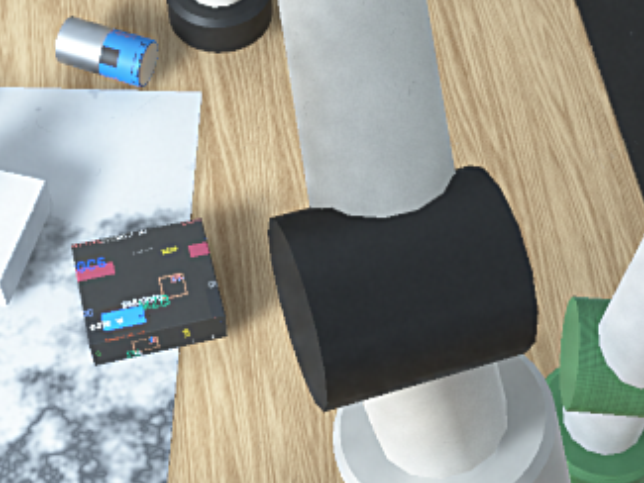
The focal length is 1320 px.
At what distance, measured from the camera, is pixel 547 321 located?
809 millimetres

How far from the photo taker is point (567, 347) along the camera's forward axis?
683 mm

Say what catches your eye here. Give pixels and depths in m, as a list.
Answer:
- battery [106, 52]: 0.871 m

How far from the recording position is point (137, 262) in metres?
0.790

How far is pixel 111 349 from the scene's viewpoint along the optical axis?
773 mm

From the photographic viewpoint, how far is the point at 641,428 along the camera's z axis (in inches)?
27.95

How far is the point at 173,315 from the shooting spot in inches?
30.40

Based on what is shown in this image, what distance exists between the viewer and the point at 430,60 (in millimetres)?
369
